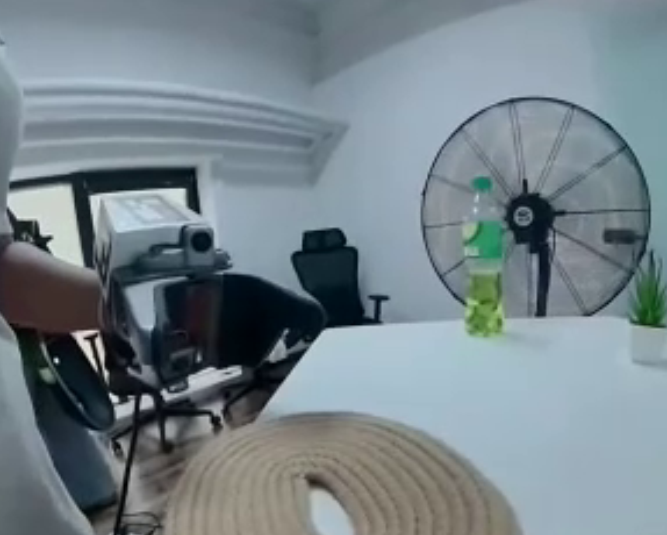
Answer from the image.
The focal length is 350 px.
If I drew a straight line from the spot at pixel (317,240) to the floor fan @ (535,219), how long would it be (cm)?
176.4 cm
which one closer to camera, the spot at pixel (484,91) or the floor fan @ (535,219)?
the floor fan @ (535,219)
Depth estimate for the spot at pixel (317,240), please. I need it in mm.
2718 mm
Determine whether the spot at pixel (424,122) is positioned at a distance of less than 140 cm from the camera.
no
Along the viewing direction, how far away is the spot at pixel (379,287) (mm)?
2831 mm
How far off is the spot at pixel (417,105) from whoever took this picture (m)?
2.464 m
